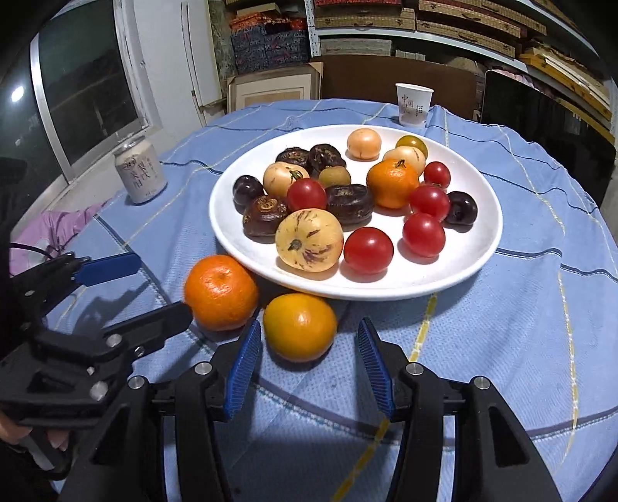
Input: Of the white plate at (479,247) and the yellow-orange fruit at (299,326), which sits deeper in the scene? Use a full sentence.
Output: Of the white plate at (479,247) and the yellow-orange fruit at (299,326), the camera is farther from the white plate.
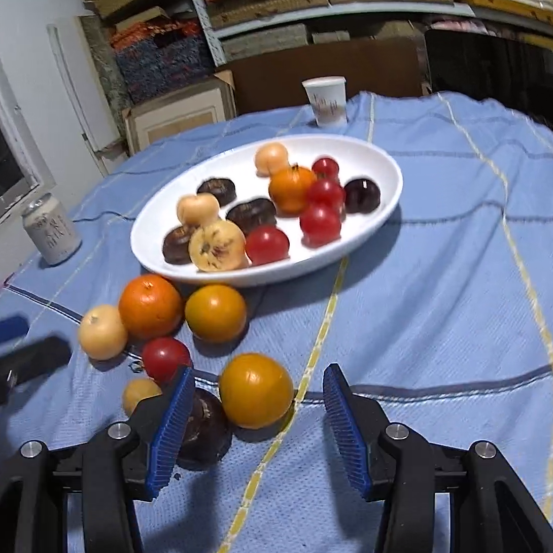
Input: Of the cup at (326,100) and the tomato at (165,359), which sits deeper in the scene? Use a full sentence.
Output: Of the cup at (326,100) and the tomato at (165,359), the camera is farther from the cup.
